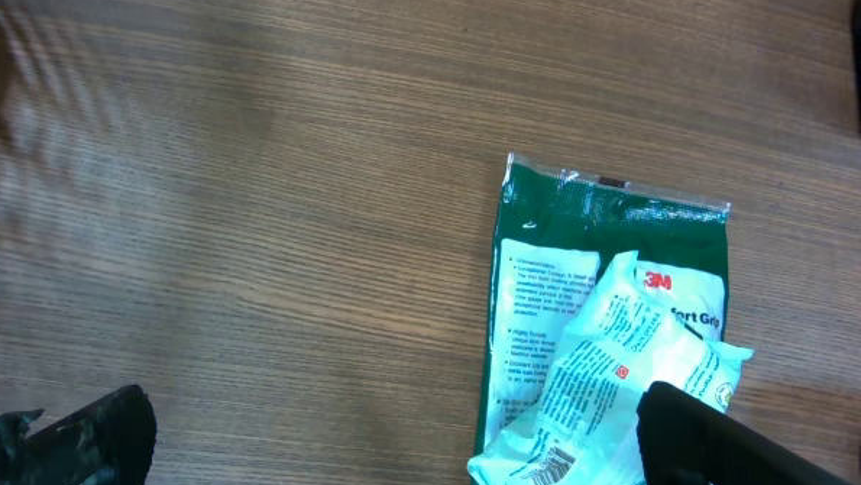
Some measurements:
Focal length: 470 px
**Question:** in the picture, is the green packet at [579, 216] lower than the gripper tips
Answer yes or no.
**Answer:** No.

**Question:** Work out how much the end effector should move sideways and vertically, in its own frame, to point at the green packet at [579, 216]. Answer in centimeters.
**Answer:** You'd move 9.6 centimeters right and 2.4 centimeters down.

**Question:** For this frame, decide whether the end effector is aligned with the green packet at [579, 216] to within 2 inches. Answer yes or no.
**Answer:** no

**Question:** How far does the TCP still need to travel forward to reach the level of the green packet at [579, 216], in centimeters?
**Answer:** Something like 16.1 centimeters.

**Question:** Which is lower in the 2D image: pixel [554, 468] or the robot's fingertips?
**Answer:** Pixel [554, 468] is lower in the 2D image.

